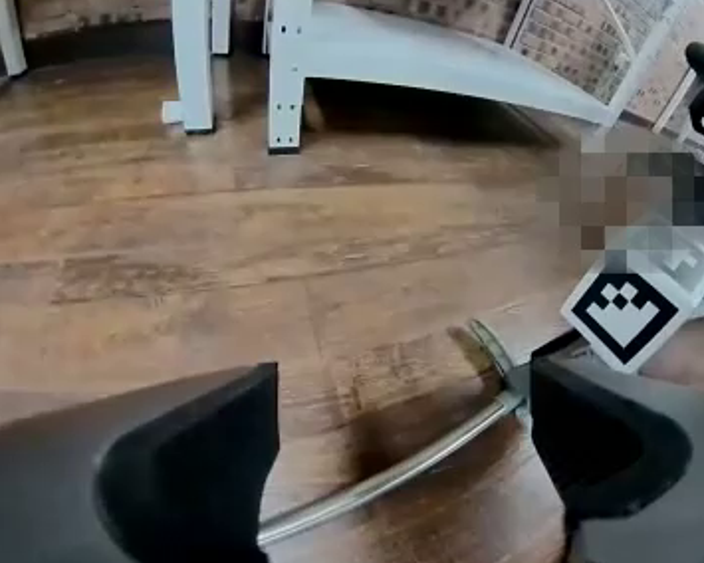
> The point at <516, 462> — depth? No need to be exact.
~257 millimeters
> How far do you reckon the point at <242, 266> is from the point at <161, 270>? No need to be exact.
~96 millimeters
> Find which of the point at <244, 110> and the point at <411, 347> lies farther from the camera.
The point at <244, 110>
> depth from camera for the point at <242, 266>
No need to be exact.
~352 millimeters
> At what distance from the camera does the point at <161, 270> appear? No need to be exact.
~333 millimeters
> Give me the depth of the point at <415, 312>. No need to be exact.
~347 millimeters
> What's the depth to the point at <215, 181>? No need to be exact.
~429 millimeters
